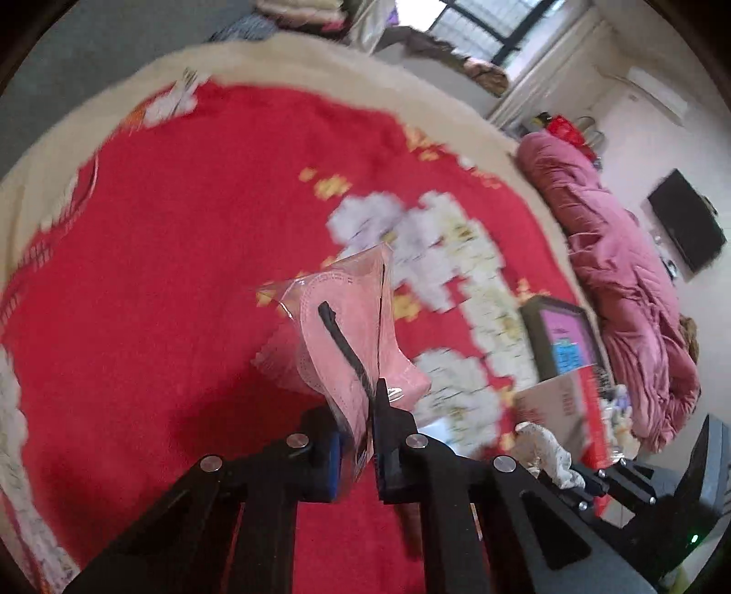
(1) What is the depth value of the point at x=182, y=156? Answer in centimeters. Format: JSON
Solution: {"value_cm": 24.0}
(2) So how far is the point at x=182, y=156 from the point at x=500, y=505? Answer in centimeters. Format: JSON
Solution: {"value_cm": 37.9}
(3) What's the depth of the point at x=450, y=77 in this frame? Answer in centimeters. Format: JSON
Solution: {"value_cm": 195.1}
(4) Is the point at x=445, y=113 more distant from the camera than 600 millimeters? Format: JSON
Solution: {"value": true}
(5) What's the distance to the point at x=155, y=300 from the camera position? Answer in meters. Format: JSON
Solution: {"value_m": 0.167}
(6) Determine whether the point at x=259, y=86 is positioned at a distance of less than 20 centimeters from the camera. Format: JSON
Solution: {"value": false}
